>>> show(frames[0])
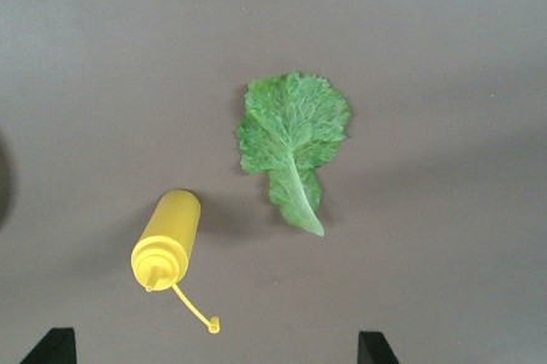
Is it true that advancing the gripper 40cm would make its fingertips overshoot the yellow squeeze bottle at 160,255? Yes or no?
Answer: yes
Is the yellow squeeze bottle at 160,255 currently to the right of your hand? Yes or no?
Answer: no
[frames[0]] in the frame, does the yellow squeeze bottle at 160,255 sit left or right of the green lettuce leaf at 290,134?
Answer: left
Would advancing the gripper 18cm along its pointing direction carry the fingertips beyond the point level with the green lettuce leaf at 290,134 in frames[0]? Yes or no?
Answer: no
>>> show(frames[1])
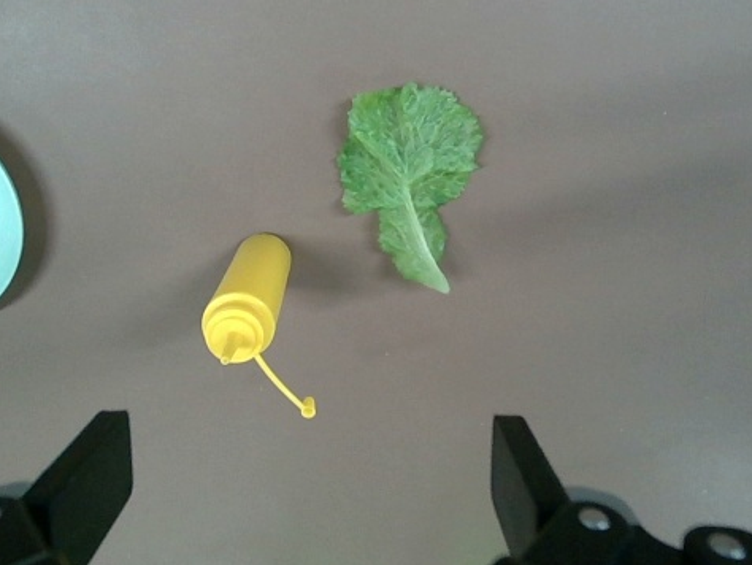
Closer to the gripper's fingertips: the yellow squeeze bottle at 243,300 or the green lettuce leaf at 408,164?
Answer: the yellow squeeze bottle
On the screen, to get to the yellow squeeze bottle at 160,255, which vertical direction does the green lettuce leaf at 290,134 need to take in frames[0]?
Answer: down
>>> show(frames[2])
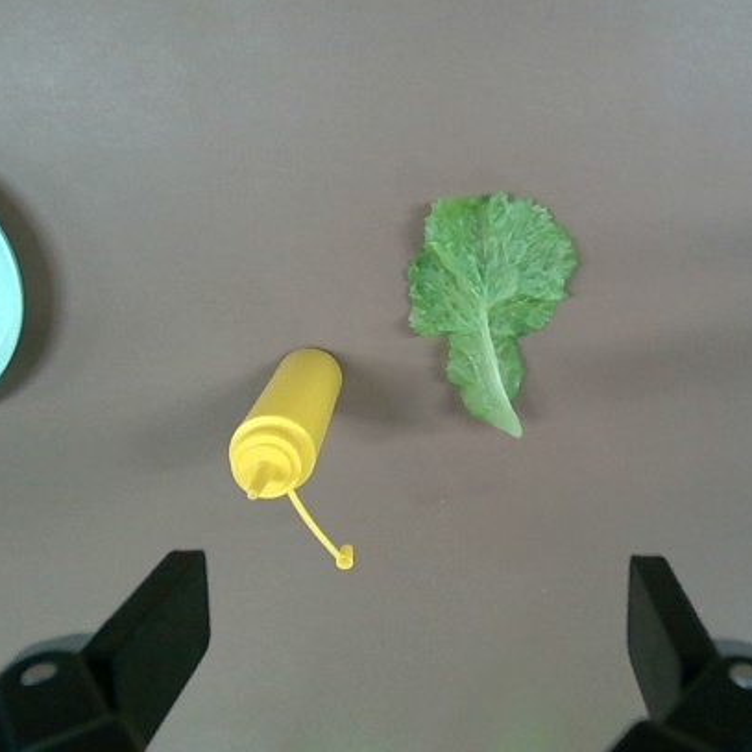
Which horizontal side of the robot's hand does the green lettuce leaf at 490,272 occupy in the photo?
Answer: right
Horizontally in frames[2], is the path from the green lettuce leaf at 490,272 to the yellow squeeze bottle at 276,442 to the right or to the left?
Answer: left
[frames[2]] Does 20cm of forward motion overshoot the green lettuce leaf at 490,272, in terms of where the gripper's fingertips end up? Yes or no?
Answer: no
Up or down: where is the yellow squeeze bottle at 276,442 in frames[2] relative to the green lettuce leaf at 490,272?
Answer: down
